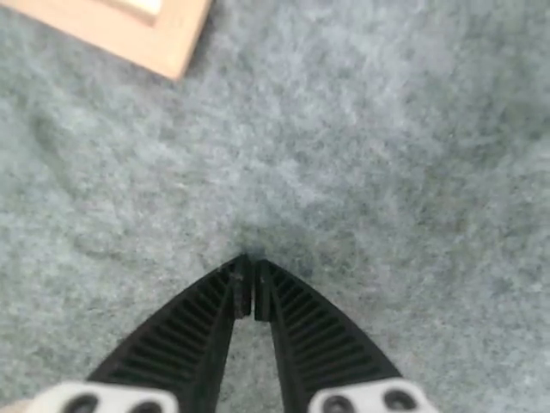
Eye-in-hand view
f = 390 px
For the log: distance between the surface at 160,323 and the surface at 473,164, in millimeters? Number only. 97
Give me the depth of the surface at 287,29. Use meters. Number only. 0.101
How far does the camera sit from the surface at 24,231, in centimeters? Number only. 11.0
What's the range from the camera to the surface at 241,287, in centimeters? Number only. 10.5
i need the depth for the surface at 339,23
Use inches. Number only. 4.0
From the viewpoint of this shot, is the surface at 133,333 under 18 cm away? yes
